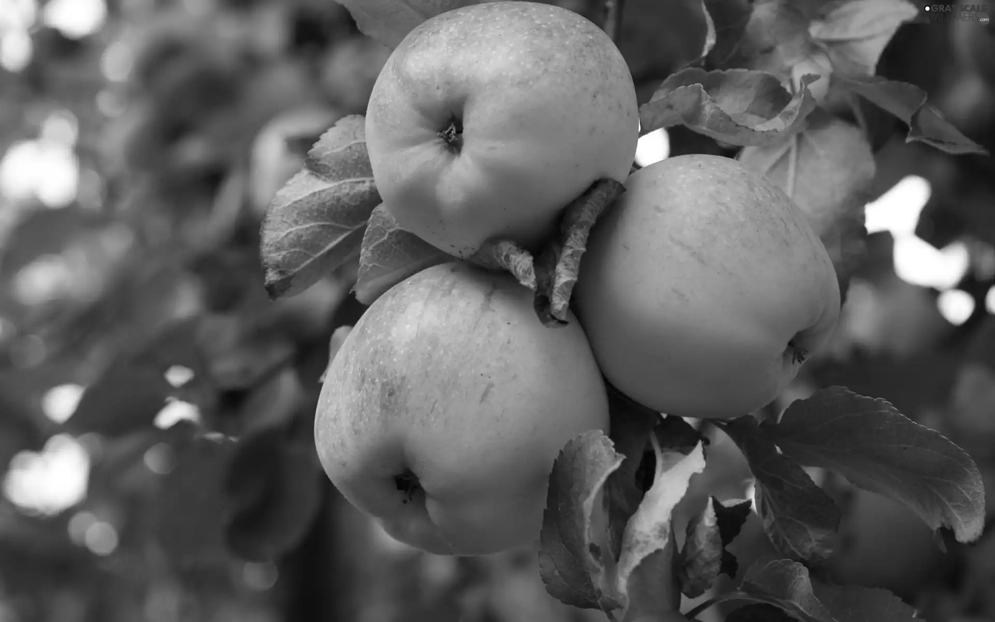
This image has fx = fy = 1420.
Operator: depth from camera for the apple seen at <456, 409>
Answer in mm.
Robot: 361 mm
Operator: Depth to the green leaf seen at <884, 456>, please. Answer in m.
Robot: 0.385 m
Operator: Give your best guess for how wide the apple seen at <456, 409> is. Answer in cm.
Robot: 7.3 cm
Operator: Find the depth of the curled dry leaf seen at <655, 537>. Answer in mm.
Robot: 340 mm
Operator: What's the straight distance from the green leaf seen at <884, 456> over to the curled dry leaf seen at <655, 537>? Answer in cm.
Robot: 8.2 cm
